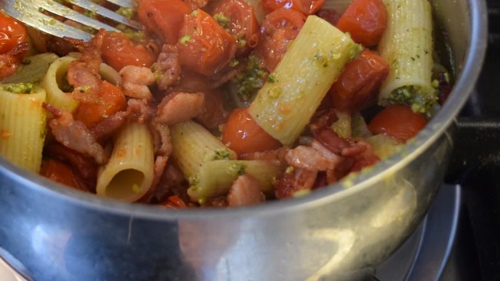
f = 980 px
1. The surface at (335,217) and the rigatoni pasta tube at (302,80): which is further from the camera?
rigatoni pasta tube at (302,80)
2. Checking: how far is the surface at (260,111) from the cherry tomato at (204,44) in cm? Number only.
3.3
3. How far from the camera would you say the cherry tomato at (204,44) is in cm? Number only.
33.7
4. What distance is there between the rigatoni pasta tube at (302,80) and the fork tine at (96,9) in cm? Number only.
8.1
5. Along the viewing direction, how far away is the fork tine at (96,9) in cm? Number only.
35.1
